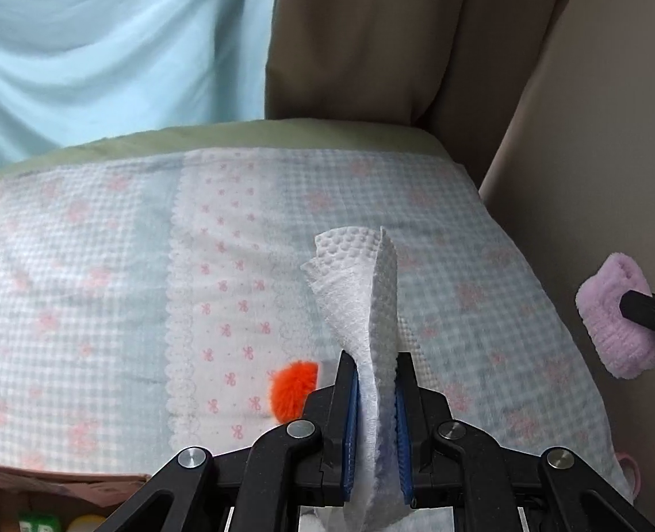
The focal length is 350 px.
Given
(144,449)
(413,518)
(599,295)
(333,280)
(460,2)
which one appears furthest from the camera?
(460,2)

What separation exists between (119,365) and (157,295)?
0.106 metres

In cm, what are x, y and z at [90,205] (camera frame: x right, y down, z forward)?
(-41.3, -10.4, 50.7)

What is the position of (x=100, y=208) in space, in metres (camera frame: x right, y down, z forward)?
(-0.389, -0.096, 0.507)

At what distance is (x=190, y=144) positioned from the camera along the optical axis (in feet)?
2.058

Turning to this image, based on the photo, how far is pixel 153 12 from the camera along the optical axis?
0.617m

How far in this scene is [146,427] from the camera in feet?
1.079

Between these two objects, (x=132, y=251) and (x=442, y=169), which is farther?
(x=442, y=169)

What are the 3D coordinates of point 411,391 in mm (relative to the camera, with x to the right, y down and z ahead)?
(22, 34, 91)

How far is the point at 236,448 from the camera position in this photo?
336mm

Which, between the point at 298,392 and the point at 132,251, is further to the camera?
the point at 132,251

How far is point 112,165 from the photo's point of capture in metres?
0.568

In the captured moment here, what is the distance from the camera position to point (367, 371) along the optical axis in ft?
0.326

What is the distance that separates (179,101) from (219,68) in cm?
14.6

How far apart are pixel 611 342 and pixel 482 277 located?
321 mm

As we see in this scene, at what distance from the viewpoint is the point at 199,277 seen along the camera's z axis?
17.80 inches

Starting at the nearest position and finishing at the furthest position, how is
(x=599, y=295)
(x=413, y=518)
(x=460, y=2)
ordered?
1. (x=599, y=295)
2. (x=413, y=518)
3. (x=460, y=2)

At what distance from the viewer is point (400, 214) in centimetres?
55.6

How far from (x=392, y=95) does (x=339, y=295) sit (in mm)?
696

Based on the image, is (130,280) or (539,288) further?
(539,288)

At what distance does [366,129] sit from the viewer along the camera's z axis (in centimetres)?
72.5

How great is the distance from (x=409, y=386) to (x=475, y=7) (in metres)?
0.767

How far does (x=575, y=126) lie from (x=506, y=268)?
347mm
